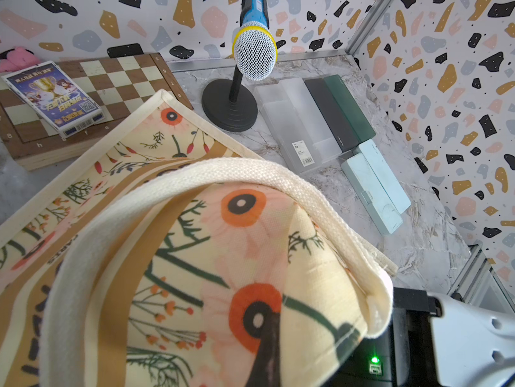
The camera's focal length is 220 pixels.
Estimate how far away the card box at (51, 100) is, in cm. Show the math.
True size ≈ 6.2 cm
Edge pixels: (38, 115), (72, 79)
Apparent size = √((72 - 38)² + (115 - 79)²) = 50 px
Distance from the camera = focal length × true size / apparent size = 220 × 6.2 / 50 = 27.3 cm
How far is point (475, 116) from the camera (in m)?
0.582
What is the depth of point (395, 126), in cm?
73.5
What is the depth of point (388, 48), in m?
0.664
